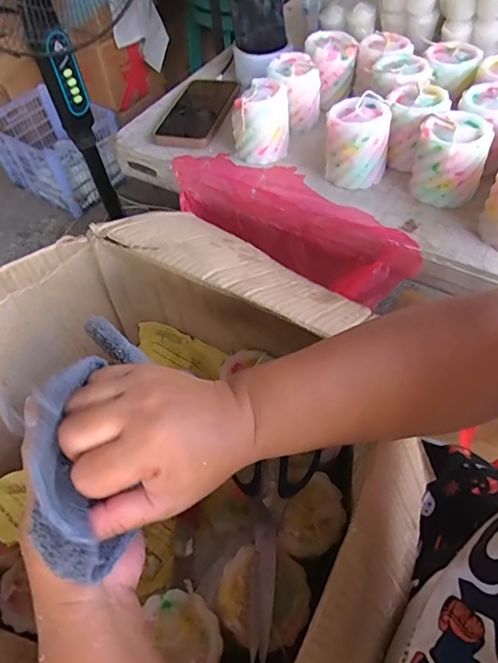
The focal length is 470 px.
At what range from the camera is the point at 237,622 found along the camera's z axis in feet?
1.092

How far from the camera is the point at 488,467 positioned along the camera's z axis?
1.918 ft

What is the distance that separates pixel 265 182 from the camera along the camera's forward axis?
0.561 m

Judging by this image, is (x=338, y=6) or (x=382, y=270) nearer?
(x=382, y=270)

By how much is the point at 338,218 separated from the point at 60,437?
1.284 feet

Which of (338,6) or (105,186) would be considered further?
(105,186)

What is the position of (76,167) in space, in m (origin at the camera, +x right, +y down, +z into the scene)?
(-0.623, -0.595, 1.698)

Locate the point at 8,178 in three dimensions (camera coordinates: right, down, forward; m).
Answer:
(-0.953, -0.609, 1.861)

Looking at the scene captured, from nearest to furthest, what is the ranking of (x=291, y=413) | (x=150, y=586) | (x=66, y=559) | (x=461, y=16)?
(x=66, y=559)
(x=291, y=413)
(x=150, y=586)
(x=461, y=16)

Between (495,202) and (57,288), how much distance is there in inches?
17.55

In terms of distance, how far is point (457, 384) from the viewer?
0.953ft

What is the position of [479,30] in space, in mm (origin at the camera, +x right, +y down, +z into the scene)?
(284, -370, 576)

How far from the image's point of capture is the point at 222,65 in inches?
28.16

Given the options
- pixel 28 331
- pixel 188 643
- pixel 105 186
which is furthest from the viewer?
pixel 105 186

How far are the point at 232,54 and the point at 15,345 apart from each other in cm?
52.1

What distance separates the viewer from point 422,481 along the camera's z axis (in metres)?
0.427

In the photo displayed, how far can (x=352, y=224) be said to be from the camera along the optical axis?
1.700 feet

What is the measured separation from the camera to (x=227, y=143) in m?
0.619

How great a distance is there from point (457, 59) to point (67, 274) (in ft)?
1.714

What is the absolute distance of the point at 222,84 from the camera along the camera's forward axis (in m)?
0.692

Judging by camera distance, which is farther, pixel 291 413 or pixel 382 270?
pixel 382 270

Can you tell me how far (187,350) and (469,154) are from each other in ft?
1.180

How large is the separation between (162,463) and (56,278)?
0.317m
